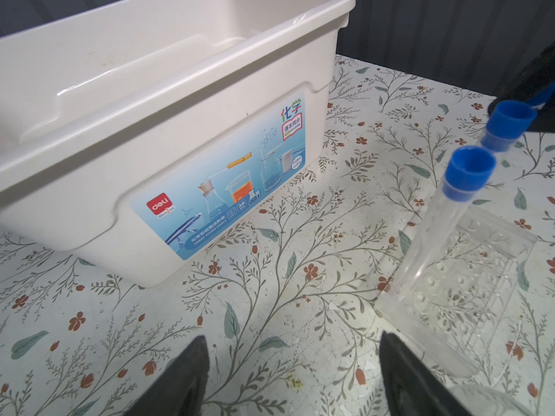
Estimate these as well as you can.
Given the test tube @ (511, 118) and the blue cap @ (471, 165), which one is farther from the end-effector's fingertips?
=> The test tube
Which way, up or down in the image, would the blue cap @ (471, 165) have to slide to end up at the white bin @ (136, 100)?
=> Up
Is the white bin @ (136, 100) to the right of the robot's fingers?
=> No
